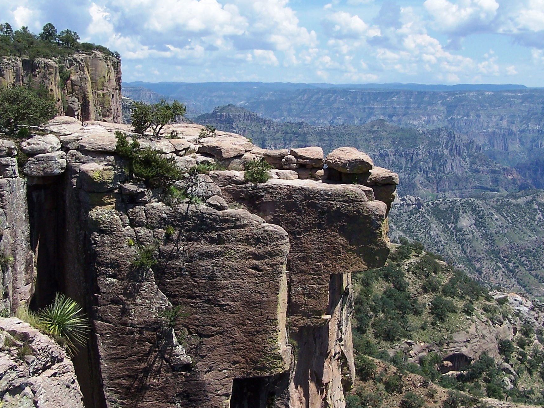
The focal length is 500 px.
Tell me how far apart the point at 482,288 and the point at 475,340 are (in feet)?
81.8

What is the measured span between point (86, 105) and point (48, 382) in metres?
71.2

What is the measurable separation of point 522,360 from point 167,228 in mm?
45945

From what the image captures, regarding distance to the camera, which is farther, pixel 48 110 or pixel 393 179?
pixel 48 110

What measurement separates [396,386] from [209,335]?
20.0 meters

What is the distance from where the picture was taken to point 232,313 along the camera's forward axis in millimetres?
16737

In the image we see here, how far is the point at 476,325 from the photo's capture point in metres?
48.4

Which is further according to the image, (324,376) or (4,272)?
(324,376)

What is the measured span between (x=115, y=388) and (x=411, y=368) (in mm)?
28427

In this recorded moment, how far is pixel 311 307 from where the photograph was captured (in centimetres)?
1873

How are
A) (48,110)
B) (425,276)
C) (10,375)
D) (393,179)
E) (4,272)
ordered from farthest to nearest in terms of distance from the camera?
1. (425,276)
2. (48,110)
3. (393,179)
4. (4,272)
5. (10,375)

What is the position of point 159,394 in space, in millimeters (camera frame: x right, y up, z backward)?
(-3719, -6268, -16520)

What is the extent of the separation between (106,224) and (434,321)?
39531 mm

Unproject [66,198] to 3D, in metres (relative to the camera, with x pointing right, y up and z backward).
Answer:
(-7.15, 0.18, -17.14)

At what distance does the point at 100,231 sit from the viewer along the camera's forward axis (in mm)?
15794

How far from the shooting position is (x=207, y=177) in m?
17.2

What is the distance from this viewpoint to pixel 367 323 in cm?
4611

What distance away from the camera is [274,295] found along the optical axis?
1684 centimetres

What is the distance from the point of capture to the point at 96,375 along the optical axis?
53.4 feet

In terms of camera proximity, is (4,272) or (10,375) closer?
(10,375)

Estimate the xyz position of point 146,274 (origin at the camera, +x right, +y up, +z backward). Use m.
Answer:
(-4.08, -2.27, -16.15)

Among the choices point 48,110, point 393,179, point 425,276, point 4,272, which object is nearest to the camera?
point 4,272

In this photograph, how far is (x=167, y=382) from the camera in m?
16.5
